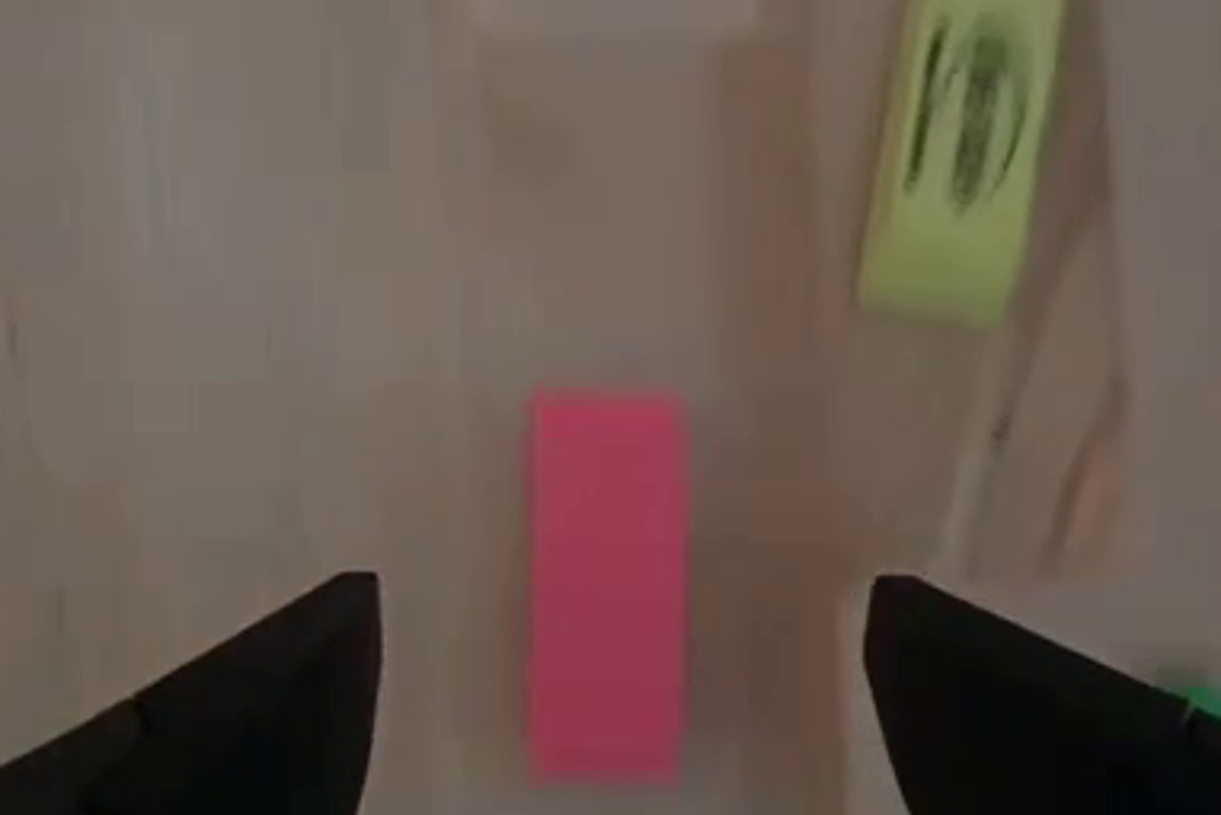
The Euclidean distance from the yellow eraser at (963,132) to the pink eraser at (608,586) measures 8.0 cm.
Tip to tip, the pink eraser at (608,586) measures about 5.2 cm.
